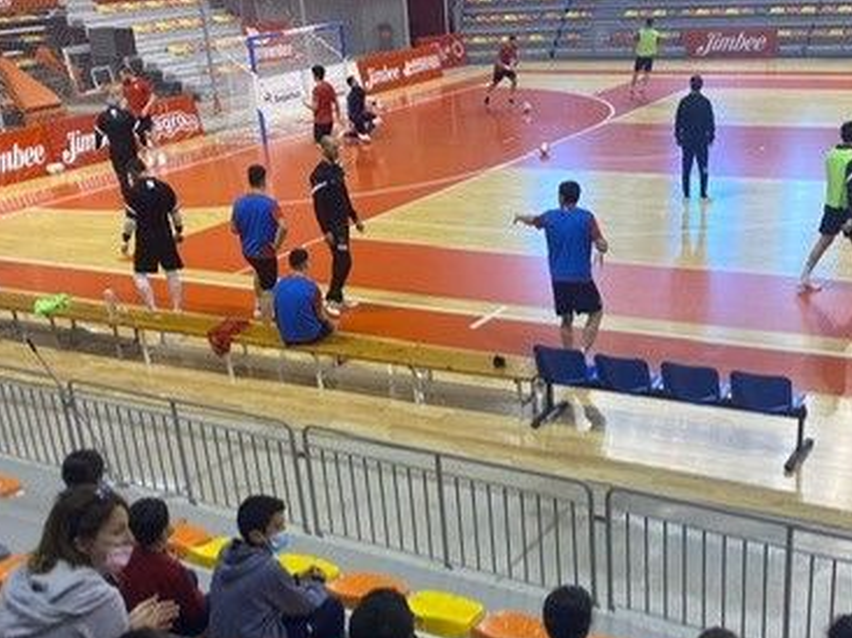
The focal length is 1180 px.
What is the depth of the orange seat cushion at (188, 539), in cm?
686.3
